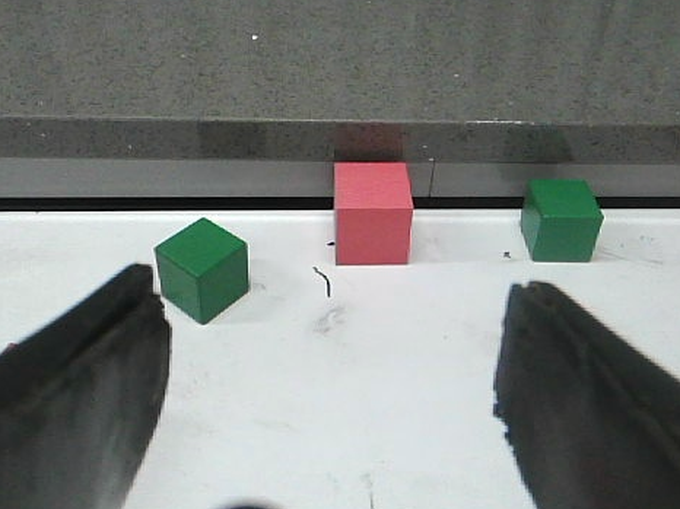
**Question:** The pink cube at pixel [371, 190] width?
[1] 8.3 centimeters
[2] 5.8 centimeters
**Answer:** 2

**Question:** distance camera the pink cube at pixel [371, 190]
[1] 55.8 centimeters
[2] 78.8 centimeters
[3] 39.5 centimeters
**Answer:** 1

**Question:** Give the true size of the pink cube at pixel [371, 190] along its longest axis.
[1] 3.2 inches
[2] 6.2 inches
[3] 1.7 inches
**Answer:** 1

